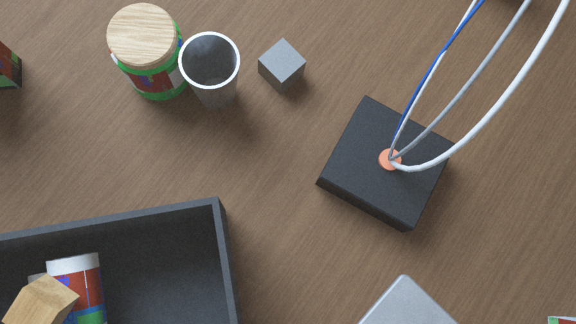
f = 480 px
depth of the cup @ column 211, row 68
23.5 inches or so.
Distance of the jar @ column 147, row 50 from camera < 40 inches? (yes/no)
Yes.
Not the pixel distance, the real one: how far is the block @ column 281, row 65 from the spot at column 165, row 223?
They're about 9.2 inches apart.
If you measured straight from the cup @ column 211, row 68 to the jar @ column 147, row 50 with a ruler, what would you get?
Roughly 4.0 inches.
